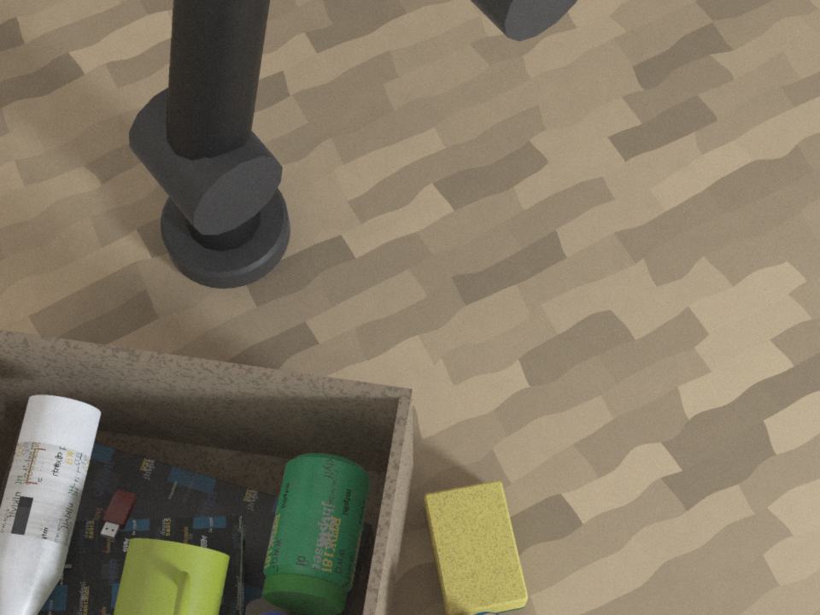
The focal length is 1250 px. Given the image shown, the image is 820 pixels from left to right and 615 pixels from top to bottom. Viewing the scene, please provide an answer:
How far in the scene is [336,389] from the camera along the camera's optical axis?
40.04 inches

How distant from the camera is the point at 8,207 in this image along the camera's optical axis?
1.339 meters

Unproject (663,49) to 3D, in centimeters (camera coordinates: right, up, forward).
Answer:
(28.8, 29.4, 141.9)

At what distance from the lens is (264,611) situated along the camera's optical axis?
1.026 metres

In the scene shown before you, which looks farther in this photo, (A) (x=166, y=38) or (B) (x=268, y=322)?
(A) (x=166, y=38)

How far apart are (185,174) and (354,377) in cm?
27.1

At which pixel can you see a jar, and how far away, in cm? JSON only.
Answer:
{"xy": [316, 534], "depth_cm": 99.5}

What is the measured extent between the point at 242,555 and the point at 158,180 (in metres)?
0.358

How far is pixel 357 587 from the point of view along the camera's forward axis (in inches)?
45.62

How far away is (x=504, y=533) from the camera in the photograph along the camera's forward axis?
114.8 centimetres

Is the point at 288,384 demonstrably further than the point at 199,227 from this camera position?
No

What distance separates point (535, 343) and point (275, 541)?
385mm

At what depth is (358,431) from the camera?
1.109 m

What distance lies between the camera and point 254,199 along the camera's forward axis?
46.77 inches

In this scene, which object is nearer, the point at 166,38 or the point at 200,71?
the point at 200,71

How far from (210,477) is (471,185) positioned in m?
0.416

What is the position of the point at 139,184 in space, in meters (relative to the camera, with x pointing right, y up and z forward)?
(-0.292, 0.132, 1.350)

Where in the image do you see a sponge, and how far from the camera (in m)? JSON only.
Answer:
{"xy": [475, 550], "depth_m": 1.142}

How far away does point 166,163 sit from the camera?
1.144 meters
